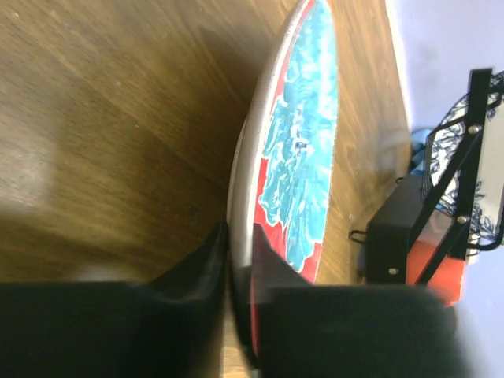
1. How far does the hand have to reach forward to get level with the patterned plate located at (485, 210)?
5.8 in.
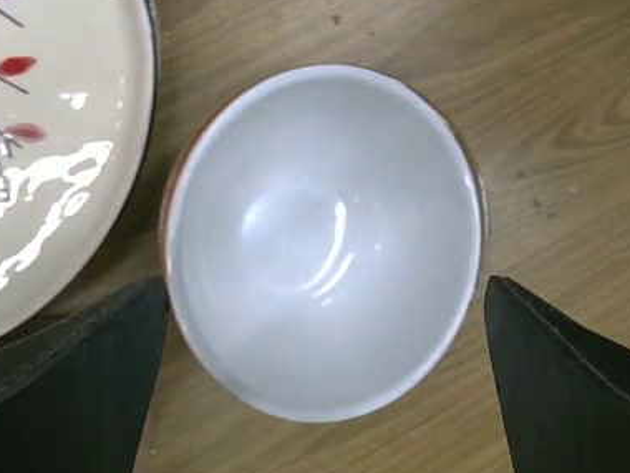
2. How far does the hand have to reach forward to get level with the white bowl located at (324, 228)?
3.2 in.
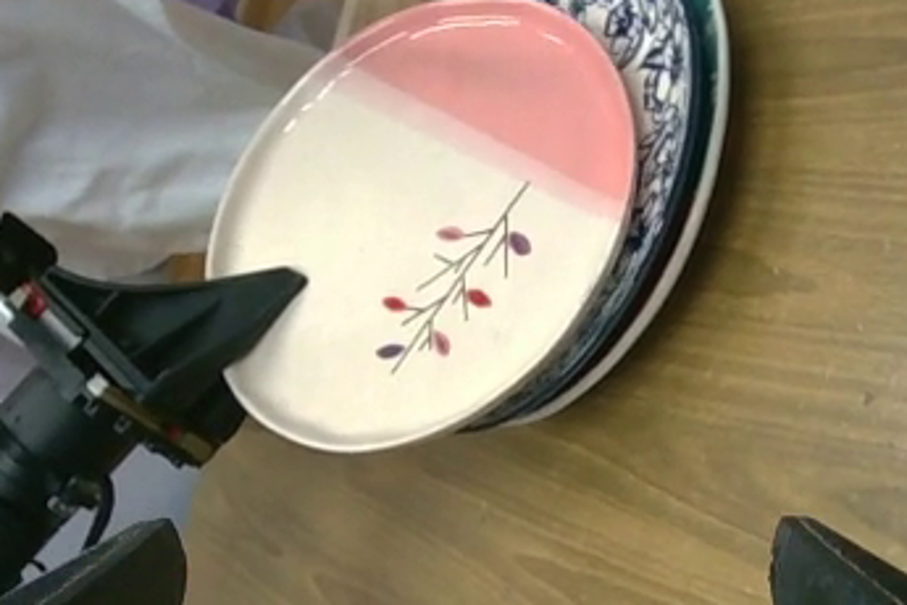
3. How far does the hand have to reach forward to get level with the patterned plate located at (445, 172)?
11.2 in.
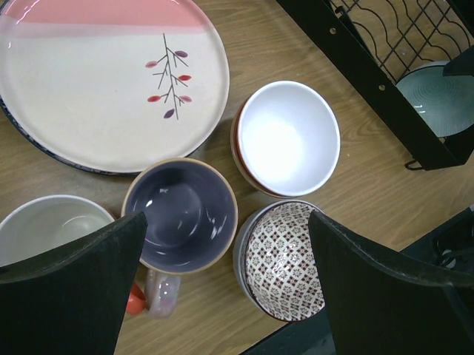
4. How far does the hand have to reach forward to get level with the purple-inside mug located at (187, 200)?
4.3 in.
